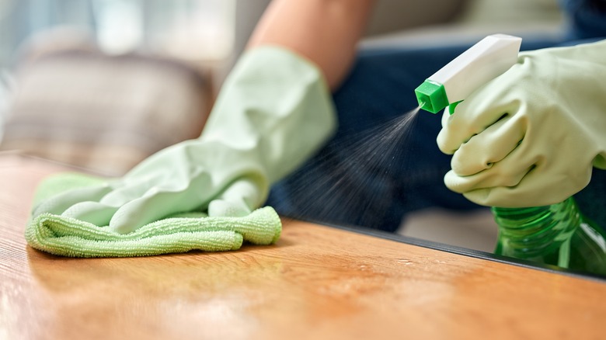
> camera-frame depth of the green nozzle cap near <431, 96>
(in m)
Depth: 0.677 metres.
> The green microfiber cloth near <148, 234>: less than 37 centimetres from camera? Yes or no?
no
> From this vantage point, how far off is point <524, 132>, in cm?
Depth: 70.7 centimetres.
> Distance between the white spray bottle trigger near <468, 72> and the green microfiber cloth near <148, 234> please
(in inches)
About 10.9 inches.
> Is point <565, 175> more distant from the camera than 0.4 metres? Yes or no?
yes
